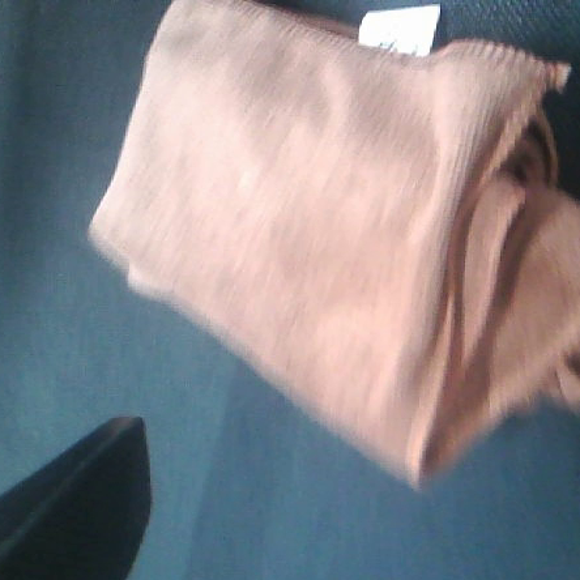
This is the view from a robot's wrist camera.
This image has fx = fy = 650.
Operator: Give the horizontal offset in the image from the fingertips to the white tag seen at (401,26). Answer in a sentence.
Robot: Relative to the jaws, the side-to-side position of the white tag seen at (401,26) is 1.5cm right.
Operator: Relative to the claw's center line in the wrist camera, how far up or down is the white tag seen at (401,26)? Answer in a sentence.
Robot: To line the gripper up with the white tag seen at (401,26) in its own frame, it must move 7.6cm up.
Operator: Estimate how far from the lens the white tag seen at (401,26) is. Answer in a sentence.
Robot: The white tag seen at (401,26) is at a depth of 20.0cm.
